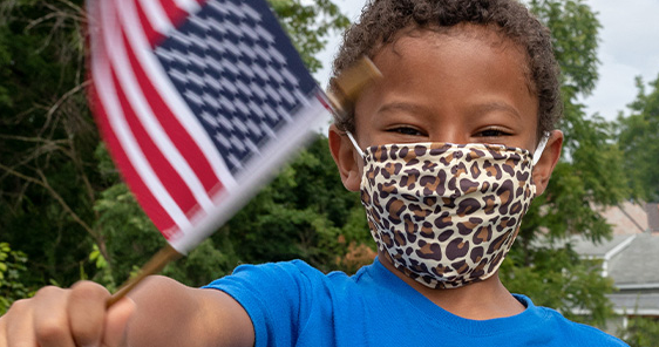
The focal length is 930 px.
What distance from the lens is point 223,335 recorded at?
1.41 m

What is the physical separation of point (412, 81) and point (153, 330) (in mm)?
742

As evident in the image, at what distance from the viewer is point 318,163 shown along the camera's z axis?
16345mm

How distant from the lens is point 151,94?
1.14 metres

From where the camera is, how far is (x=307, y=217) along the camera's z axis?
16.3 meters

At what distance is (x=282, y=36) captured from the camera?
1266mm

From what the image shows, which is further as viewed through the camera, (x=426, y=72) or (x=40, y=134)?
(x=40, y=134)

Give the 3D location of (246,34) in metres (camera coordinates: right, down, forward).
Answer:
(-0.11, -0.18, 1.23)

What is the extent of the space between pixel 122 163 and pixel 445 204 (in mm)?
807

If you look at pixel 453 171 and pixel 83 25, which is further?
pixel 83 25

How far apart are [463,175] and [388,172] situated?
139mm

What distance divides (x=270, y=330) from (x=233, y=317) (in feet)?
0.37

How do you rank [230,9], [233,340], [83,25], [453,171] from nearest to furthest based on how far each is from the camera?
1. [230,9]
2. [233,340]
3. [453,171]
4. [83,25]

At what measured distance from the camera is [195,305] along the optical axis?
1354mm

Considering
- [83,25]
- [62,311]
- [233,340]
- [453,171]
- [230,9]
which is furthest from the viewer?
[83,25]

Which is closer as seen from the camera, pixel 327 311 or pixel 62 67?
pixel 327 311

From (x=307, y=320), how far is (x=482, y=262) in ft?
1.32

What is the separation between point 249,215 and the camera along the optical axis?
1557 centimetres

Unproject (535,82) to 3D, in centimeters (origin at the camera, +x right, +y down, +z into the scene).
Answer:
(42, -19, 193)

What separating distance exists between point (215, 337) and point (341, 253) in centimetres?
1420

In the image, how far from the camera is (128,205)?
40.3 ft

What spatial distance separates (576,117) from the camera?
16.1 metres

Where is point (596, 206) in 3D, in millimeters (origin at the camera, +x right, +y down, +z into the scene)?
(4984, 628, 17517)
